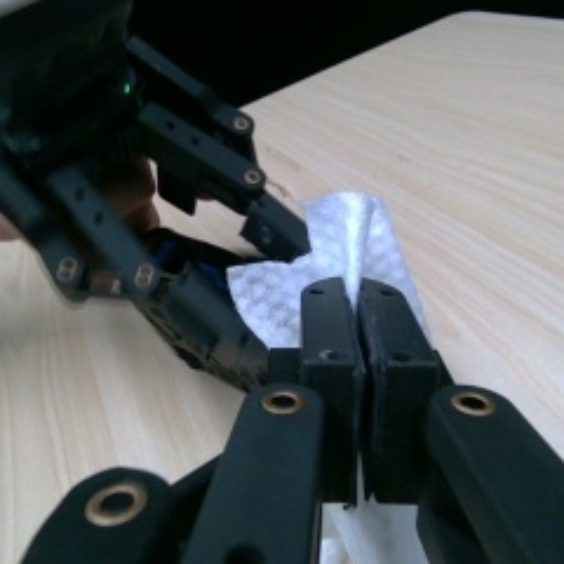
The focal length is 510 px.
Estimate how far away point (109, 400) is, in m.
0.249
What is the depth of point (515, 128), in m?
0.348
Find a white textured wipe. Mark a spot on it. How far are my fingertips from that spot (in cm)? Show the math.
Where the fingertips would meet: at (335, 311), depth ≈ 11.2 cm
White textured wipe: at (353, 240), depth ≈ 12.2 cm
Forward = object depth - fingertip depth = 12.2 - 11.2 = 1.0 cm
Right of the fingertips ≈ 0.5 cm
Down from the fingertips ≈ -1.6 cm
Straight-line distance = √(forward² + right² + down²) = √(1.0² + 0.5² + (-1.6)²) = 2.0 cm
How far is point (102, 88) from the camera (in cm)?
16.6
